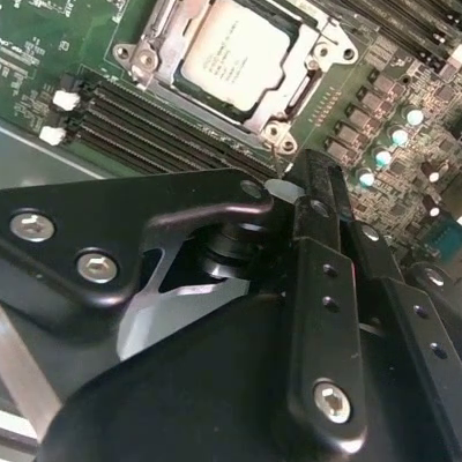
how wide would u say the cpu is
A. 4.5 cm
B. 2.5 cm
A.
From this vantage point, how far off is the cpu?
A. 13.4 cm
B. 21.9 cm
B.
